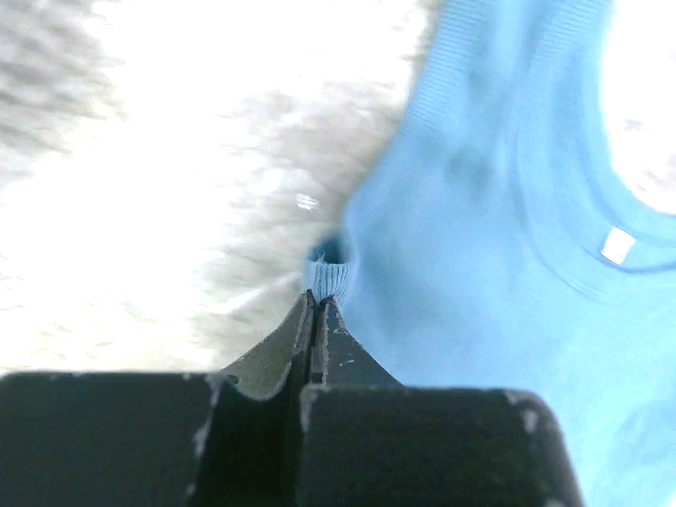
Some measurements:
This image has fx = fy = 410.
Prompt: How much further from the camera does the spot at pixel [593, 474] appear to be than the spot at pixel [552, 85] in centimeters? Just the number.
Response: 9.7

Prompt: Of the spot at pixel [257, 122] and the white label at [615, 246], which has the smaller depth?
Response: spot at pixel [257, 122]

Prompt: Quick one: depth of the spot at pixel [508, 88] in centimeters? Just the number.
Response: 18.4

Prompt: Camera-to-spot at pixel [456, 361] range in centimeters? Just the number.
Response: 23.0

